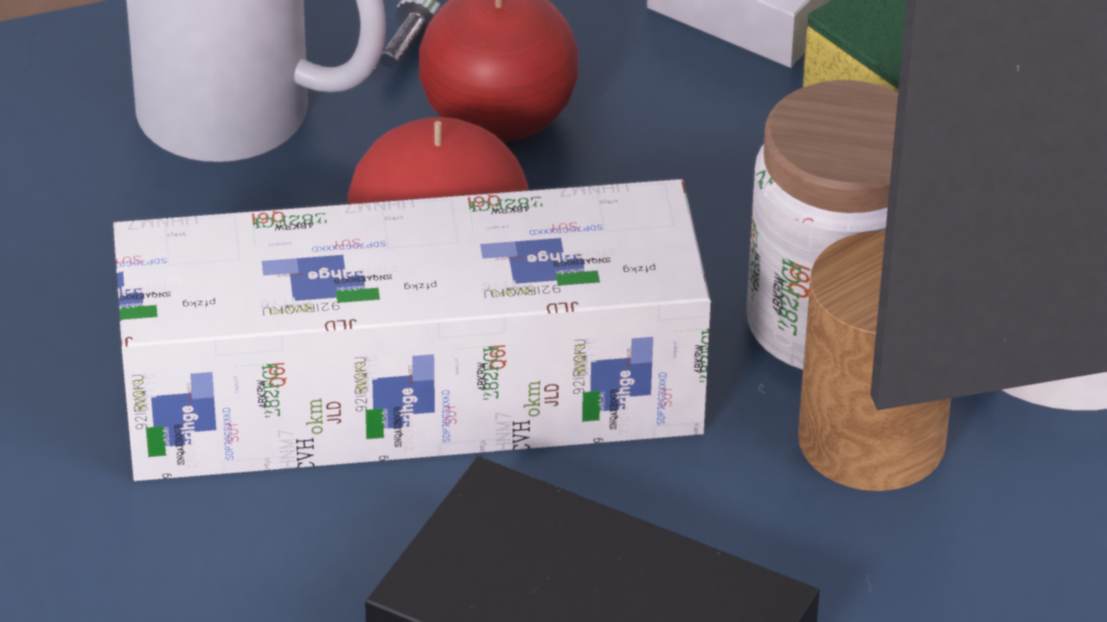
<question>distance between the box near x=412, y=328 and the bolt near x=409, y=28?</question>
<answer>Around 0.24 m</answer>
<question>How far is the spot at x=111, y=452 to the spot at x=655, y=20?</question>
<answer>Around 0.33 m</answer>
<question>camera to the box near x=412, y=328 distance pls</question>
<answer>Around 1.40 m</answer>
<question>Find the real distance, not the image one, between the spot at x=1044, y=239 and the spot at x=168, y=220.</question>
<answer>Around 0.33 m</answer>
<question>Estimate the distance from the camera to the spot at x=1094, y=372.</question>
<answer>Around 1.36 m</answer>
